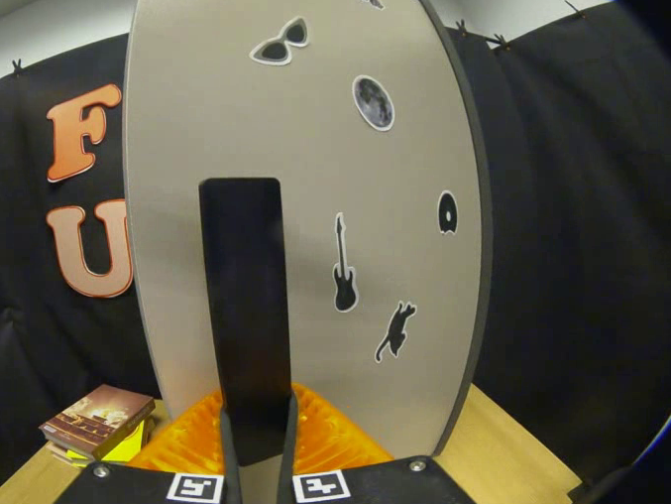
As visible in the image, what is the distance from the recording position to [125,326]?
0.642m

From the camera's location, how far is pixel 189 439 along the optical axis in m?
0.084

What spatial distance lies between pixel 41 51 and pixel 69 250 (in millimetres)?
897

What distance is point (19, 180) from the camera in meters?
0.557

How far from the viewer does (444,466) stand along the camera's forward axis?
0.430m

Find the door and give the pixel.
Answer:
[302,181]

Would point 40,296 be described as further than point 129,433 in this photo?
Yes

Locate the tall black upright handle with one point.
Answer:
(242, 301)

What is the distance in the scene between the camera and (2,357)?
18.89 inches

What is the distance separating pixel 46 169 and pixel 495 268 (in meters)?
1.282

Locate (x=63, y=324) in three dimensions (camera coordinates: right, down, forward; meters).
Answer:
(-0.703, 0.230, 0.616)

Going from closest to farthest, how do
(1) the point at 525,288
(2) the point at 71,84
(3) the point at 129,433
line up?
(3) the point at 129,433
(2) the point at 71,84
(1) the point at 525,288

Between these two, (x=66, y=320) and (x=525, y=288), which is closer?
(x=66, y=320)

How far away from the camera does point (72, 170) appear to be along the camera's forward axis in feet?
1.931

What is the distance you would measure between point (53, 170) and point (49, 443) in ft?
2.562

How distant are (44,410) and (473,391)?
46.12 inches

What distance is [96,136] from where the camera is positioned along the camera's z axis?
0.591 meters

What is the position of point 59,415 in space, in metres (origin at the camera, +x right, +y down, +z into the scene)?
(-0.507, 0.378, 0.378)

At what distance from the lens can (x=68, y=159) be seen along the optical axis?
0.583 metres
